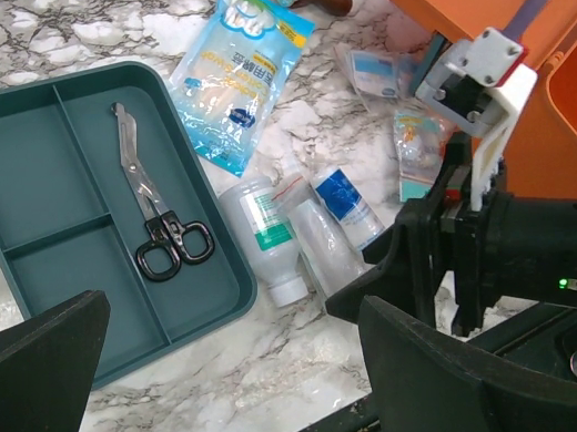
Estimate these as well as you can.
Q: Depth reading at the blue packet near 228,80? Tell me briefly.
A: The depth is 37.6 cm.
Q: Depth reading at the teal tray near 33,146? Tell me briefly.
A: The depth is 32.3 cm.
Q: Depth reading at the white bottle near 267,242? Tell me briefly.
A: The depth is 32.6 cm.
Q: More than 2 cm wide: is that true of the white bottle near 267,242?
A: yes
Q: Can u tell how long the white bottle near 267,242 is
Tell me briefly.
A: Around 9.8 cm, longest side.
